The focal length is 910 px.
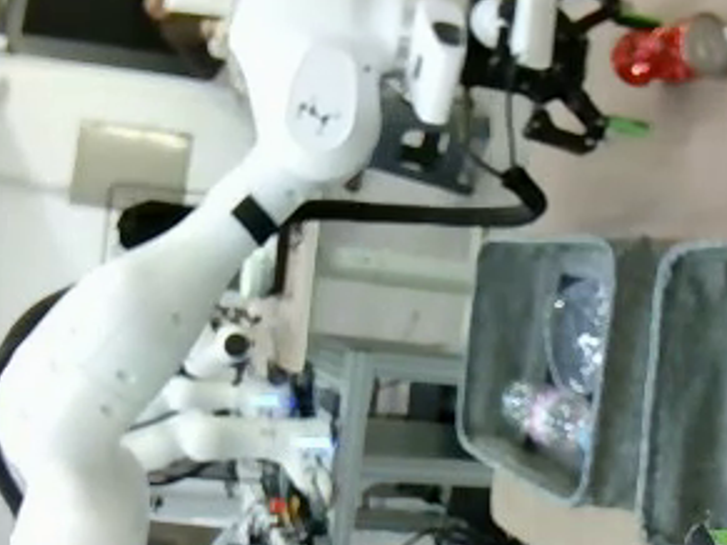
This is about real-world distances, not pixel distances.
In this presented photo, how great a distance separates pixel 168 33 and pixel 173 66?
218 millimetres

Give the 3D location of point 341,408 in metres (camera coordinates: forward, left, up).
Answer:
(2.260, 0.057, -0.337)

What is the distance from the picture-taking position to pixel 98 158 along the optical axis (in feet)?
18.30

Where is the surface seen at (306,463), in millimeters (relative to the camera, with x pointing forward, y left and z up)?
(2256, 146, -475)

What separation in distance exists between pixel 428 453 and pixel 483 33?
185.6 cm

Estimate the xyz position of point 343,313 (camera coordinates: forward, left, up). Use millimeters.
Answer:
(2949, 65, -132)

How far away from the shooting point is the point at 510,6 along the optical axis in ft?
2.13

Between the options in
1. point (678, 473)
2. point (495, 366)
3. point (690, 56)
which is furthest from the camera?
point (495, 366)

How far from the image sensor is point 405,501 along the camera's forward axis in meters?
2.74

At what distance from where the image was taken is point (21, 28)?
214.19 inches

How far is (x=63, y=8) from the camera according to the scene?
5500 mm

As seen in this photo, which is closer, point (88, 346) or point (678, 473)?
point (678, 473)

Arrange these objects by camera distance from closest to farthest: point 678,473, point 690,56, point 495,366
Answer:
point 678,473
point 690,56
point 495,366

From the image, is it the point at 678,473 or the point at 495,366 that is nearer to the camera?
the point at 678,473

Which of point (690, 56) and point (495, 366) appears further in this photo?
point (495, 366)

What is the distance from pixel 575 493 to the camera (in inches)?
28.97

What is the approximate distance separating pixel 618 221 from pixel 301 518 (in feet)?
5.63

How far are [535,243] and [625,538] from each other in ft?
0.97

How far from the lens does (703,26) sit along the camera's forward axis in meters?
0.68

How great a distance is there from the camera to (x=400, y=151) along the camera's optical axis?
360.0 centimetres

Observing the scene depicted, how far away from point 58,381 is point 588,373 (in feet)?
1.57

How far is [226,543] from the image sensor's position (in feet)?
9.45

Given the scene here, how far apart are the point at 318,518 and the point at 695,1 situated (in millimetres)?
1806
